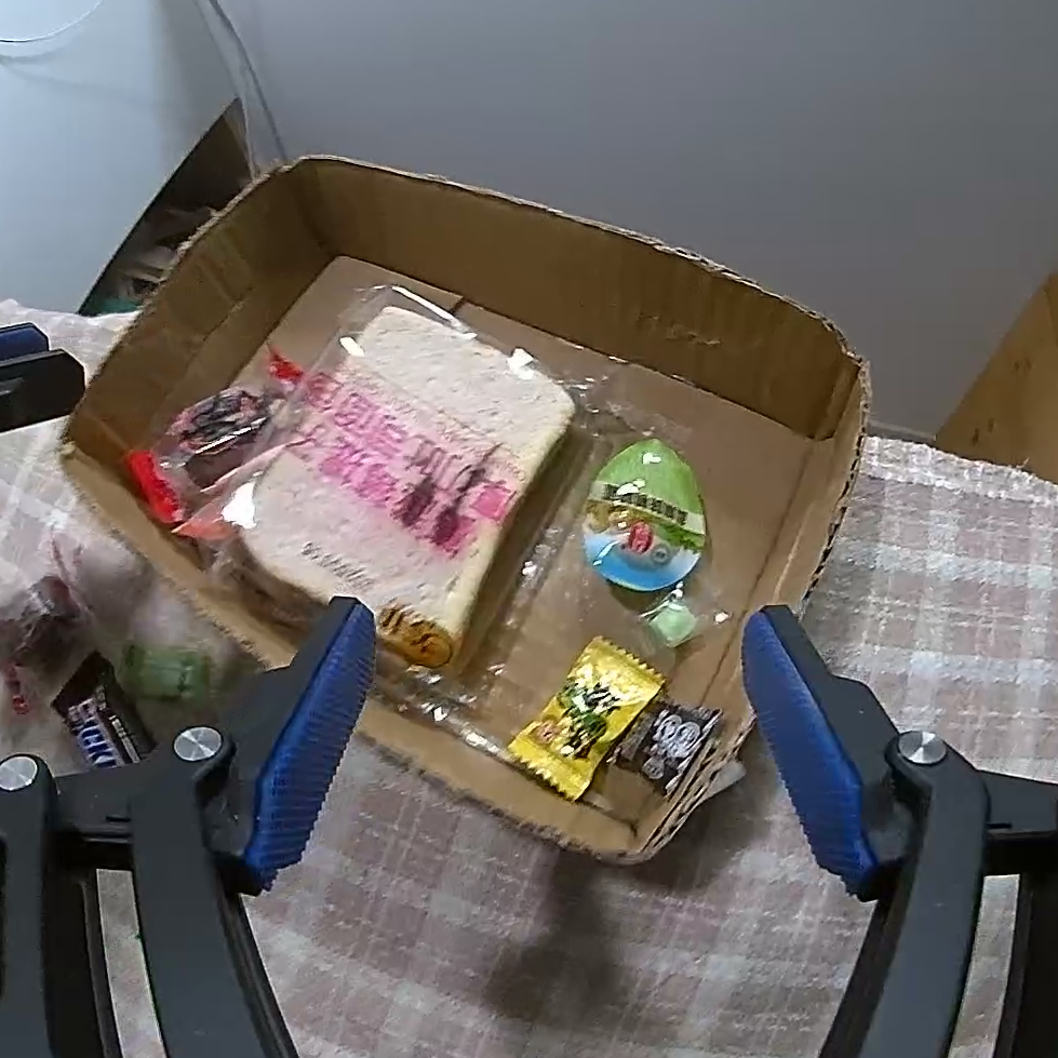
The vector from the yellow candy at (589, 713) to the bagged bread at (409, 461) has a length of 9.6 cm.
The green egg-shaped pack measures 4.0 cm across.
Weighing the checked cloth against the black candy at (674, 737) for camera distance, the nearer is the black candy.
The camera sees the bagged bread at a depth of 20.5 cm.
